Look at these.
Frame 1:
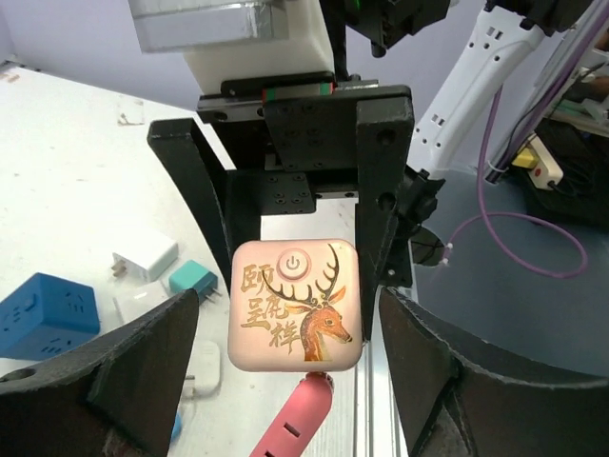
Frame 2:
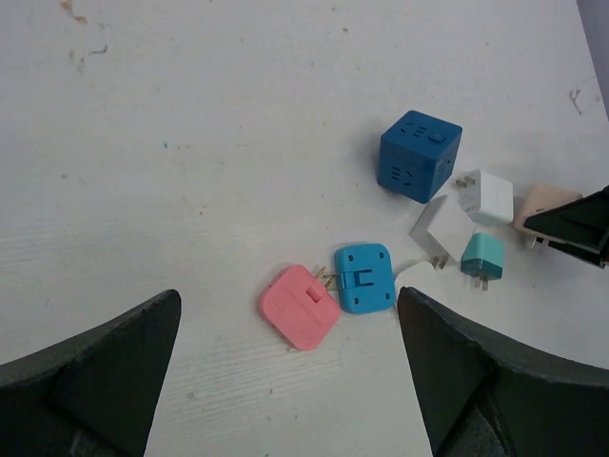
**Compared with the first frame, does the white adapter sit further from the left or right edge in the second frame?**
left

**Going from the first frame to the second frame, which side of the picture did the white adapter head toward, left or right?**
right

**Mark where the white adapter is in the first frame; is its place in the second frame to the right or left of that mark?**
right

